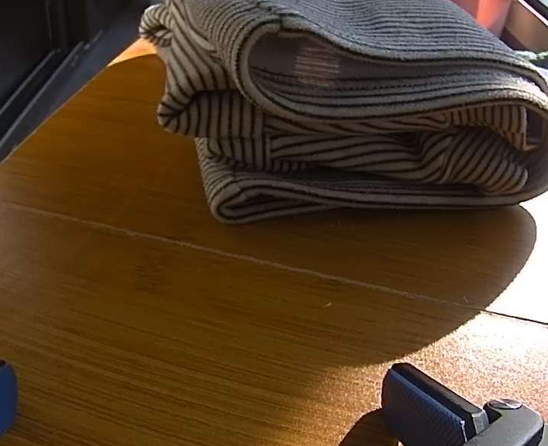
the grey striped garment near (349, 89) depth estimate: 7.0 inches
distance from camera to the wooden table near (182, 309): 6.5 inches
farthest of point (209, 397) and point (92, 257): point (92, 257)
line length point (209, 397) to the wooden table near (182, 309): 1.2 inches
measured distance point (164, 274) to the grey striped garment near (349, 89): 3.3 inches
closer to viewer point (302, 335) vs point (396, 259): point (302, 335)
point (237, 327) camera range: 6.4 inches
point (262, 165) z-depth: 7.4 inches
